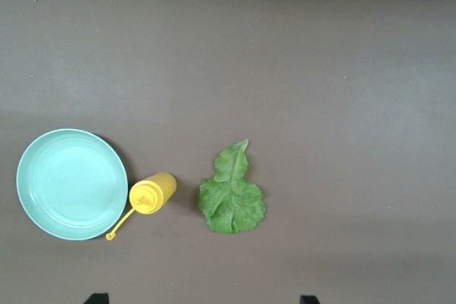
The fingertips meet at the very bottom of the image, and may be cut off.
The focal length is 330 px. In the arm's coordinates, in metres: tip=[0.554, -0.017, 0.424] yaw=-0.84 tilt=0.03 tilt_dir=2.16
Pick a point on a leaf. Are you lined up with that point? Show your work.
Leaf: pixel (231, 203)
Going straight down, the gripper lands at: (226, 192)
Offset right in the picture ≈ 0.007 m
Offset up in the picture ≈ -0.021 m
Picture right, in the arm's axes = (cos(yaw), sin(yaw)) = (cos(-0.84), sin(-0.84)) = (0.667, -0.745)
Picture up, in the arm's axes = (-sin(yaw), cos(yaw)) = (0.745, 0.667)
Move = offset right · picture right + offset up · picture up = 0.007 · (0.667, -0.745) + (-0.021) · (0.745, 0.667) = (-0.011, -0.019) m
New position = tip + move = (0.554, -0.017) + (-0.011, -0.019) = (0.543, -0.036) m
Length of the move = √((-0.011)² + (-0.019)²) = 0.022 m
Lined up (within 0.02 m)? 0.022 ≥ 0.02, so no
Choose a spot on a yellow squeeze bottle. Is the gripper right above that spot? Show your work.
Yellow squeeze bottle: pixel (151, 192)
Going straight down, the gripper lands at: (226, 192)
Offset right in the picture ≈ -0.097 m
Offset up in the picture ≈ 0.020 m
Picture right, in the arm's axes = (cos(yaw), sin(yaw)) = (cos(-0.84), sin(-0.84)) = (0.667, -0.745)
Picture up, in the arm's axes = (-sin(yaw), cos(yaw)) = (0.745, 0.667)
Move = offset right · picture right + offset up · picture up = -0.097 · (0.667, -0.745) + 0.020 · (0.745, 0.667) = (-0.050, 0.086) m
New position = tip + move = (0.554, -0.017) + (-0.050, 0.086) = (0.504, 0.069) m
Length of the move = √((-0.050)² + 0.086²) = 0.099 m
Lined up (within 0.02 m)? 0.099 ≥ 0.02, so no
